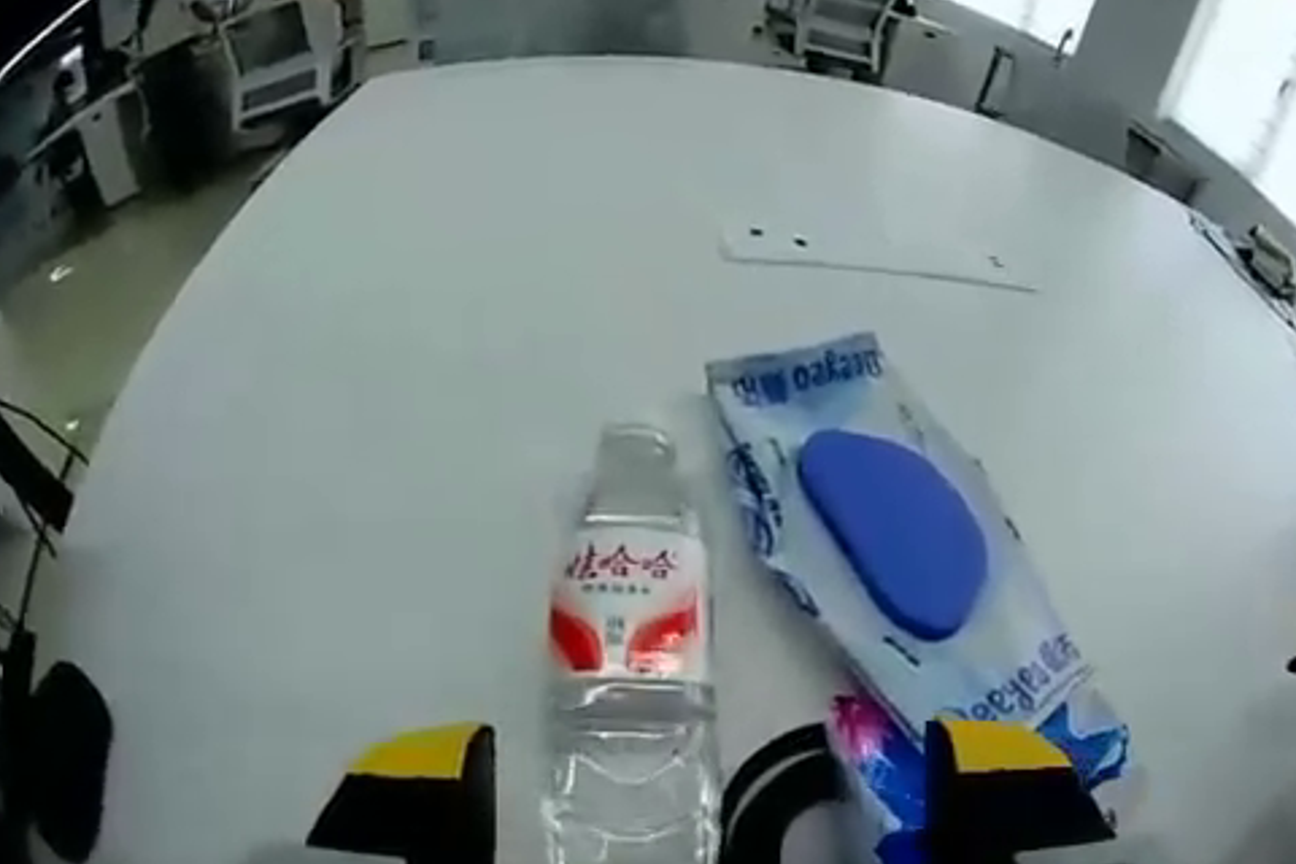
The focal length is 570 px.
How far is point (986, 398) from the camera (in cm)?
32.7
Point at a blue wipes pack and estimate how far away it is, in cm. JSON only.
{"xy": [876, 522], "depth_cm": 23.6}
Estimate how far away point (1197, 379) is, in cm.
41.9
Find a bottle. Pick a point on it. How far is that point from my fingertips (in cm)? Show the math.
Where the fingertips would meet: pixel (699, 698), depth ≈ 12.4 cm
Bottle: pixel (630, 795), depth ≈ 14.2 cm
Ahead = object depth - fingertip depth = 14.2 - 12.4 = 1.8 cm
Right of the fingertips ≈ -2.0 cm
Down from the fingertips ≈ 3.9 cm
Straight-line distance = √(ahead² + right² + down²) = √(1.8² + (-2.0)² + 3.9²) = 4.7 cm
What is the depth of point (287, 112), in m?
1.47
